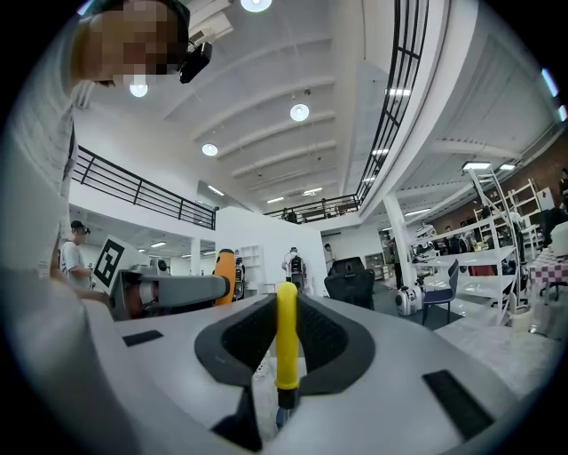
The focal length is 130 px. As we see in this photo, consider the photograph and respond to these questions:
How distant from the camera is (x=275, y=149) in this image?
18.817 ft

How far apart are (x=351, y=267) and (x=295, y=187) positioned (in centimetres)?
772.3

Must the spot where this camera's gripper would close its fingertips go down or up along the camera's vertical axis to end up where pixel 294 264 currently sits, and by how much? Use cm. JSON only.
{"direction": "down", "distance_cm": 95.6}

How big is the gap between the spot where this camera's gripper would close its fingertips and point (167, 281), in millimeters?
121

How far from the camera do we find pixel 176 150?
3.655 meters

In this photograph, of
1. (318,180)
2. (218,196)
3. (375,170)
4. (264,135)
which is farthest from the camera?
(318,180)

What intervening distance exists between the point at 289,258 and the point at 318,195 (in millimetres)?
5981

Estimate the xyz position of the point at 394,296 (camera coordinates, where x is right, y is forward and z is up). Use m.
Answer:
(2.674, 2.597, -1.698)

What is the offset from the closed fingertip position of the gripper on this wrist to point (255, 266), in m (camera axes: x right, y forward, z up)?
(-1.025, 4.051, -1.166)

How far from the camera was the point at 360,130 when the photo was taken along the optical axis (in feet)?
15.589

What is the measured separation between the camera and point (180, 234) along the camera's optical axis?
355.4cm

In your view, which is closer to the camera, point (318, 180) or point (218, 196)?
point (218, 196)

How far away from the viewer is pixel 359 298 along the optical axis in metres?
1.201

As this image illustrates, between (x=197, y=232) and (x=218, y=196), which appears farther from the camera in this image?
(x=218, y=196)

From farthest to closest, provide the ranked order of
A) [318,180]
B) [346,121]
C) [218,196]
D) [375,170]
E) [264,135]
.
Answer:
[318,180], [218,196], [264,135], [346,121], [375,170]

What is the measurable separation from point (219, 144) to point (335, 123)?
507.9 cm

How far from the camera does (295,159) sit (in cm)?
628.2

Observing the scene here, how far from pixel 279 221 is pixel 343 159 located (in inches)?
175.14

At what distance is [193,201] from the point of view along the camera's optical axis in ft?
14.333

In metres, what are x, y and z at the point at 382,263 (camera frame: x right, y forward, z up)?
(4.329, 5.210, -1.593)

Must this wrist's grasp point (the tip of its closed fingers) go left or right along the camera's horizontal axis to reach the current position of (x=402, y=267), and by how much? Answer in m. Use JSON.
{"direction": "right", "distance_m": 2.624}

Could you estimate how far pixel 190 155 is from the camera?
13.994 feet

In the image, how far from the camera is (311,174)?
744.9 centimetres

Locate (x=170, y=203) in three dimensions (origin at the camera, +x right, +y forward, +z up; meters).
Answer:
(-3.745, 3.479, 0.784)

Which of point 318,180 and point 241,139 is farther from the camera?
point 318,180

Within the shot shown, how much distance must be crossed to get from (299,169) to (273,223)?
4.120 metres

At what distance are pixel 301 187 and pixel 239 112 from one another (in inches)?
218.48
